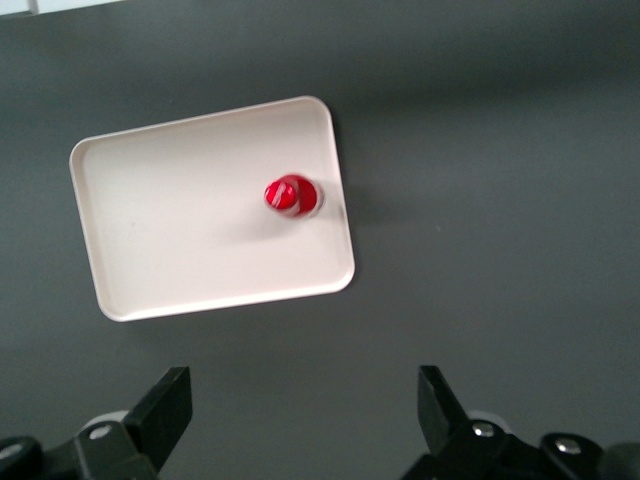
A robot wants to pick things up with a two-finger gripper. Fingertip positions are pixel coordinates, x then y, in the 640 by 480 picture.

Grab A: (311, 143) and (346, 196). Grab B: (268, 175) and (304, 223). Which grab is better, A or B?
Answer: B

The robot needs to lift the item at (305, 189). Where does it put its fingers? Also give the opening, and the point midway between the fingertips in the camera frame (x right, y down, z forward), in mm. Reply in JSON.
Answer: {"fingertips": [[286, 227], [301, 166]], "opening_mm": 68, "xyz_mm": [-33, -47, 420]}

